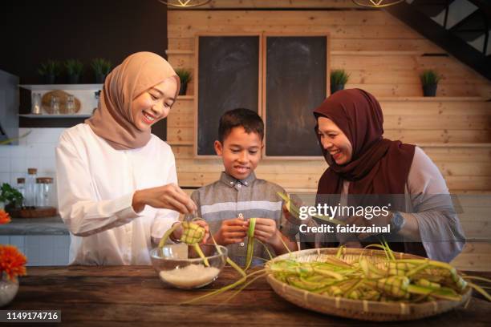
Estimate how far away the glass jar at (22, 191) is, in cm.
371.3
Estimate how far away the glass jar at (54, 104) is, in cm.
369.5
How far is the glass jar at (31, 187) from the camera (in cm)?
373.2
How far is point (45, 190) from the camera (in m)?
3.701
